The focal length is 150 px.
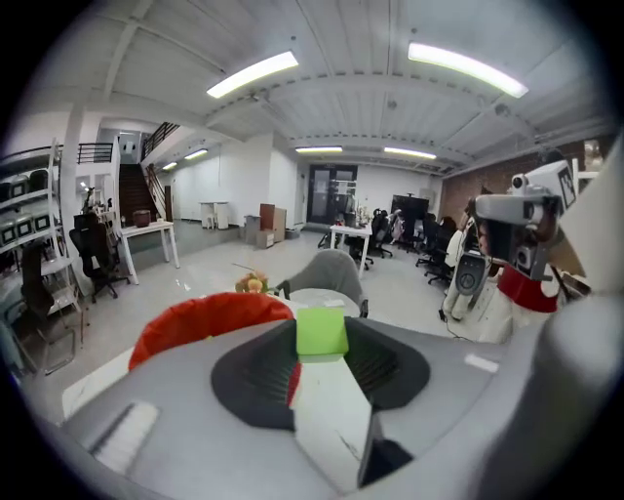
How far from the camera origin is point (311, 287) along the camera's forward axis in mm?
958

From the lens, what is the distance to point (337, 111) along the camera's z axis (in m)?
2.177

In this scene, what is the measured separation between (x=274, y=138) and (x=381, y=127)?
2.485 meters

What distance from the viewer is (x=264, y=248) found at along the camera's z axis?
10.684 feet

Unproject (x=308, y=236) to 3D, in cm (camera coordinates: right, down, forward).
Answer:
(-24.0, -31.6, 463.8)

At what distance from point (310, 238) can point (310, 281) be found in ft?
11.547

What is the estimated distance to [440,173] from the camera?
360.0 centimetres

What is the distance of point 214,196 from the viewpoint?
3919mm

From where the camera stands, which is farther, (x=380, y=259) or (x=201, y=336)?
(x=380, y=259)

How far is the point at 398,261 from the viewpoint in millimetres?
3210

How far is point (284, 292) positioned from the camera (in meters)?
0.866

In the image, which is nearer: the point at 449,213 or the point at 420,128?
the point at 420,128

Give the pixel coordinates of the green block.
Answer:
[321, 330]

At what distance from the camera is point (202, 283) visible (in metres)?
1.714

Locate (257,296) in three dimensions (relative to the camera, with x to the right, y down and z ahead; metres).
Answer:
(-0.085, 0.072, 0.200)

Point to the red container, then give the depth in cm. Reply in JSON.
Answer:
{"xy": [210, 320], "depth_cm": 18.0}

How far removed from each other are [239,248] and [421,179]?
5911 millimetres

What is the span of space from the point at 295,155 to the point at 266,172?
4.823 feet

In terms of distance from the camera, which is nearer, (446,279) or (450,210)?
(446,279)
